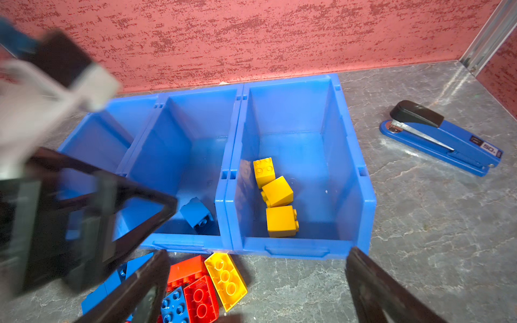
Horizontally speaking, does the stapler seen at (419, 127) need to move left or right to be in the middle of the image? -> left
Is it more than 0.11 m in a straight line from the gripper's fingertips to the blue brick seen at (194, 211)? True or false? -> true
Camera directions only: what left/right, up/down and forward/back move takes the blue brick seen at (194, 211) to the yellow brick seen at (277, 192)? In m, please. -> 0.128 m to the right, 0.029 m up, 0.004 m back
If the robot picked up the yellow lego seen at (225, 275), which horizontal direction would it need to carry it to reach the stapler seen at (419, 127)? -> right
So if the arm pushes the gripper 0.4 m forward, do the fingertips end up past the stapler seen at (419, 127) or not? True or false? -> true
In the wrist camera image, which vertical direction is the yellow lego seen at (225, 275) from the yellow brick seen at (277, 192)? Reply with down or up. -> down
